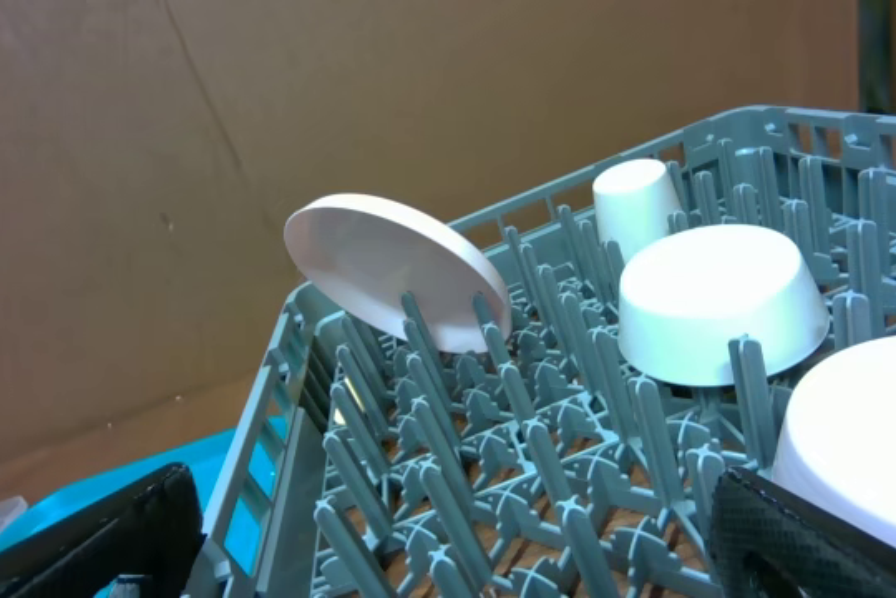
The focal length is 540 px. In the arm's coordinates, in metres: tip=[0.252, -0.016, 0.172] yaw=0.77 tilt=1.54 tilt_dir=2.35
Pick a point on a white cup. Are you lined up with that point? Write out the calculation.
White cup: at (636, 200)
Spot straight below the gripper: below the picture
Error right in the picture ≈ 0.113 m
Error up in the picture ≈ 0.324 m
Picture right, in the arm's axes = (cos(yaw), sin(yaw)) = (cos(0.77), sin(0.77)) = (0.718, 0.696)
Picture up, in the arm's axes = (-sin(yaw), cos(yaw)) = (-0.696, 0.718)
Move = error right × picture right + error up × picture up = 0.113 × (0.718, 0.696) + 0.324 × (-0.696, 0.718) = (-0.144, 0.311) m
Goal = tip + move = (0.252, -0.016) + (-0.144, 0.311) = (0.108, 0.295) m
Length of the move = √((-0.144)² + 0.311²) = 0.343 m
Lined up (within 0.02 m)? 0.343 ≥ 0.02, so no
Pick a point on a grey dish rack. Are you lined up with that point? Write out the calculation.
Grey dish rack: at (511, 446)
Spot straight below the gripper: below the picture
Error right in the picture ≈ -0.022 m
Error up in the picture ≈ 0.198 m
Picture right, in the arm's axes = (cos(yaw), sin(yaw)) = (cos(0.77), sin(0.77)) = (0.718, 0.696)
Picture up, in the arm's axes = (-sin(yaw), cos(yaw)) = (-0.696, 0.718)
Move = error right × picture right + error up × picture up = -0.022 × (0.718, 0.696) + 0.198 × (-0.696, 0.718) = (-0.154, 0.127) m
Goal = tip + move = (0.252, -0.016) + (-0.154, 0.127) = (0.098, 0.111) m
Length of the move = √((-0.154)² + 0.127²) = 0.200 m
Lined up (within 0.02 m)? 0.200 ≥ 0.02, so no
